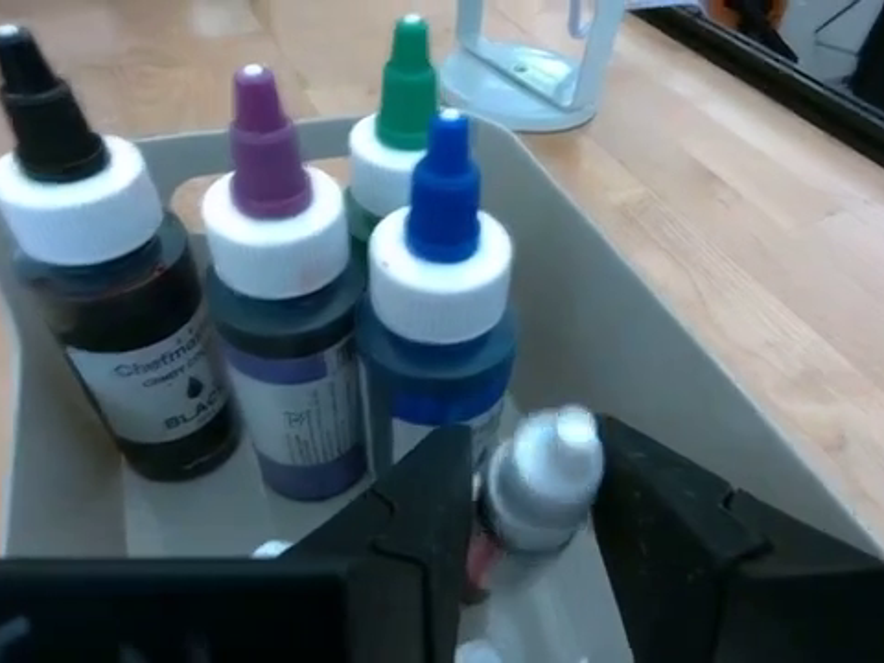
A gripper closing on the small food coloring bottle at [107, 269] needs an opening of about 31 mm.
The small food coloring bottle at [107, 269] lies at roughly 123 mm from the camera.
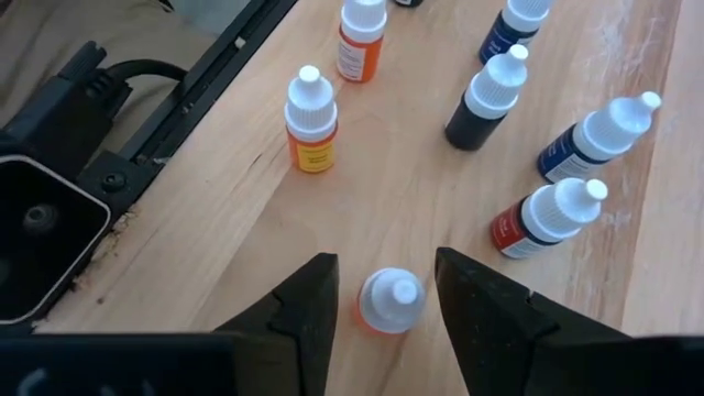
A gripper closing on the small bottle at [600, 138] needs an opening of about 17 mm.
The tiny white-capped bottle at [490, 98] lies at roughly 126 mm from the camera.
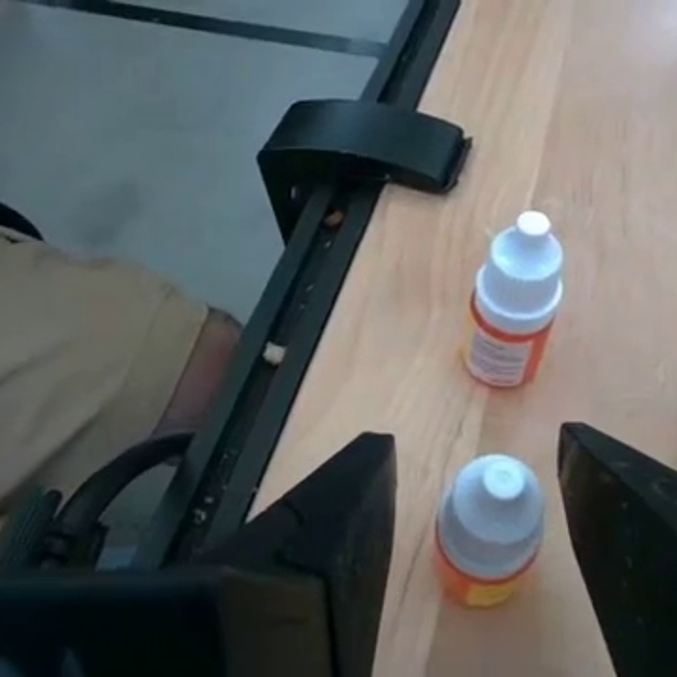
A gripper closing on the tiny orange-bodied food coloring bottle at [519, 284] needs an opening of about 17 mm.
The tiny orange-bodied food coloring bottle at [519, 284] lies at roughly 117 mm from the camera.
